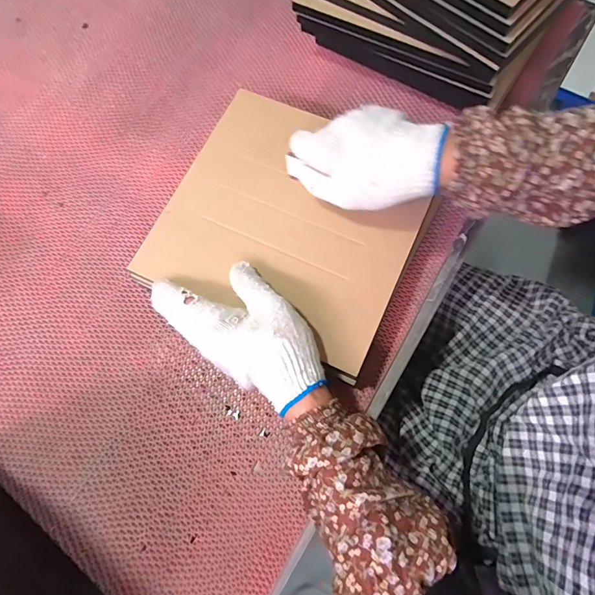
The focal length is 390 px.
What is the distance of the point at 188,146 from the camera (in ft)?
1.561

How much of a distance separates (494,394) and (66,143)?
594 millimetres

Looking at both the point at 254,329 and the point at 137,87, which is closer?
the point at 254,329

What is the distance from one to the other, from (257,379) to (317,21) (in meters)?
0.408

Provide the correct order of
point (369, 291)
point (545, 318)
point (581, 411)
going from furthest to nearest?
1. point (545, 318)
2. point (369, 291)
3. point (581, 411)

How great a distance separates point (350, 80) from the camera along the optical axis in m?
0.494

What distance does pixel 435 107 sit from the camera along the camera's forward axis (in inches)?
18.78

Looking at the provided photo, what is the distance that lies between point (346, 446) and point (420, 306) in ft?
0.601

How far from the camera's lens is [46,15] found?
1.753 ft

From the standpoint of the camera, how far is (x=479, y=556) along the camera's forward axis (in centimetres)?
37.8

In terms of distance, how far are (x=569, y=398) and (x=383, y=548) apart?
18.1 centimetres

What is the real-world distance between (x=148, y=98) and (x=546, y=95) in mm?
498

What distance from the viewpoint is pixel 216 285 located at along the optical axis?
0.375m

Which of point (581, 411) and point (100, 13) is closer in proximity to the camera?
point (581, 411)

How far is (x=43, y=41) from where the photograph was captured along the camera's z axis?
0.521m

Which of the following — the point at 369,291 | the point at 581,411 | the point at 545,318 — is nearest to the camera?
the point at 581,411

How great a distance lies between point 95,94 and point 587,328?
68.1cm

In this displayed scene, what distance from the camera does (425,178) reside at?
0.316 m

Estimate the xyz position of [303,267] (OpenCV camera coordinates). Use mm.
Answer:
(5, -30, 379)

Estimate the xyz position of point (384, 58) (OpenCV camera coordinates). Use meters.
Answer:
(0.100, -0.276, 0.448)

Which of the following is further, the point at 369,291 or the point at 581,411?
the point at 369,291

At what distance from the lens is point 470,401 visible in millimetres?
454

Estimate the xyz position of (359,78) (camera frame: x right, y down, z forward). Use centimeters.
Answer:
(7.9, -27.8, 49.3)
